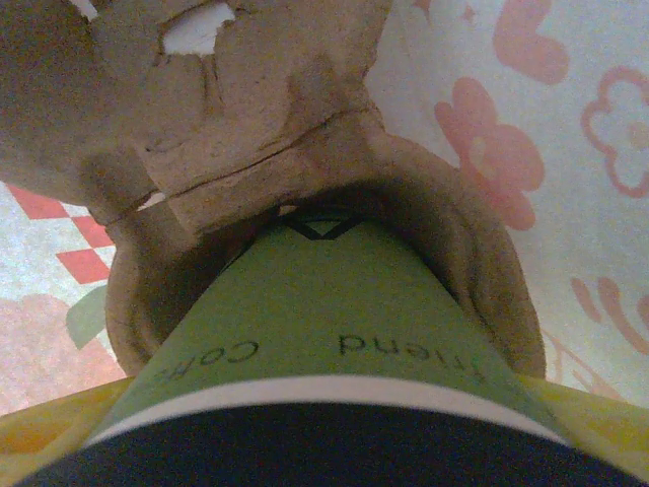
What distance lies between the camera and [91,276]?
145 mm

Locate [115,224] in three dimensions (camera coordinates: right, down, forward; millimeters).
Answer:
(-54, -5, 105)

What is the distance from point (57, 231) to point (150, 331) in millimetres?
56

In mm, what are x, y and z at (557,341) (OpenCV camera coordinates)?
(87, 35, 144)

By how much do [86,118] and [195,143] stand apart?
0.028 m

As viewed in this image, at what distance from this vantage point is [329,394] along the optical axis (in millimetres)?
52

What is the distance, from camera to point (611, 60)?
114mm

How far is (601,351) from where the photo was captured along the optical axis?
14.5cm

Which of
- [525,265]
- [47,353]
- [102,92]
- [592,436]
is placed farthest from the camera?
[47,353]

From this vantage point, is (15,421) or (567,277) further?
(567,277)

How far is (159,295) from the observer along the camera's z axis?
11.6 cm

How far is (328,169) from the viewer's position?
0.110 metres

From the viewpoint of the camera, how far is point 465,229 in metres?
0.102

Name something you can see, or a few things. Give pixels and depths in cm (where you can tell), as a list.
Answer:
- coffee cup [325,304]
- pulp carrier [254,132]: 11.1 cm

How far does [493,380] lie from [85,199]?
0.336 feet

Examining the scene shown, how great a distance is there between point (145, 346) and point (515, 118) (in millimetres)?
131

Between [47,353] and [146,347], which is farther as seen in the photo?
[47,353]

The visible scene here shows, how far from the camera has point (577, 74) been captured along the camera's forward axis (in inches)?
4.56
